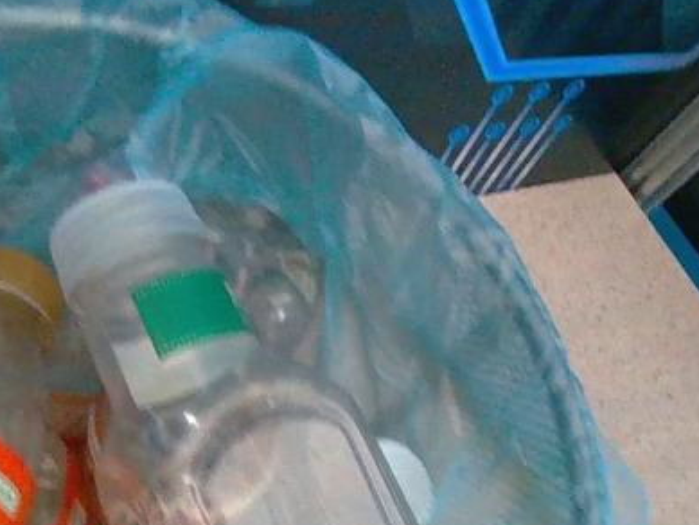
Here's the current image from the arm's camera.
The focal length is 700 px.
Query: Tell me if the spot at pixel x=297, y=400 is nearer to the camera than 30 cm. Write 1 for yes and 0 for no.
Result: 1
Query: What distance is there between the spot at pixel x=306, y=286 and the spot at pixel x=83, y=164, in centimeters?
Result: About 8.5 cm, straight-line.
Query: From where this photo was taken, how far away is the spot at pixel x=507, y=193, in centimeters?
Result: Its depth is about 68.0 cm.
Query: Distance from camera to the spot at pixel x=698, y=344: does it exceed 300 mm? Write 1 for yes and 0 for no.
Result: 1
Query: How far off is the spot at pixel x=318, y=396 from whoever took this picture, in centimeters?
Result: About 16.9 cm from the camera.
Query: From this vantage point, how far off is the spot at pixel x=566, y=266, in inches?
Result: Roughly 25.6 in.
